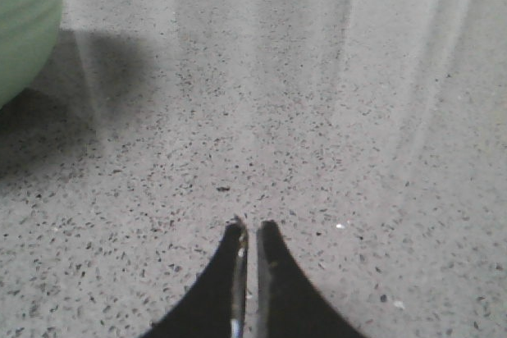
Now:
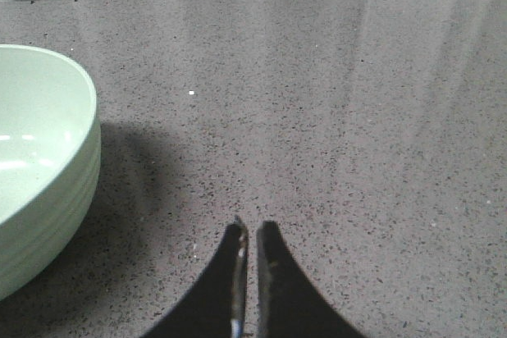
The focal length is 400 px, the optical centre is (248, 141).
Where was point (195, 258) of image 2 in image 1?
[166, 128]
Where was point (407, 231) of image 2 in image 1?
[405, 113]
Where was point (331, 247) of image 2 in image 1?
[320, 123]
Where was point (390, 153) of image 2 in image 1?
[385, 57]
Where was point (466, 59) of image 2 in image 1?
out of view
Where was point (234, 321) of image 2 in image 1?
on the gripper
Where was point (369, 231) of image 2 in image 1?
[363, 112]
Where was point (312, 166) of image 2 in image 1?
[300, 65]
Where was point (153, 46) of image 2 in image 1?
out of view
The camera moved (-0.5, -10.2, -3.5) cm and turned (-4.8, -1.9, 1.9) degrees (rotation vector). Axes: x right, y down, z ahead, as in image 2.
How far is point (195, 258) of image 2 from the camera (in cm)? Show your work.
Same point in image 1: (166, 128)
Lens distortion: small
Without the rotation = (166, 128) rotated by (4.8, 1.9, -1.9) degrees = (178, 97)
Parallax in y = 97 - 258 = -161 px
Pixels from centre = 97 - 141 = -44 px
Depth = (focal length · move down - pixels from centre · move ahead) / parallax = (400 · (-10.2) - (-44) · (-3.5)) / (-161) = (-4080 - 154) / (-161) = -4234 / (-161) = 26.3 cm
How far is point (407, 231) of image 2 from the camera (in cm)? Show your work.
Same point in image 1: (405, 113)
Lens distortion: small
Without the rotation = (405, 113) rotated by (4.8, 1.9, -1.9) degrees = (421, 73)
Parallax in y = 73 - 231 = -158 px
Pixels from centre = 73 - 141 = -68 px
Depth = (focal length · move down - pixels from centre · move ahead) / parallax = (400 · (-10.2) - (-68) · (-3.5)) / (-158) = (-4080 - 238) / (-158) = -4318 / (-158) = 27.3 cm
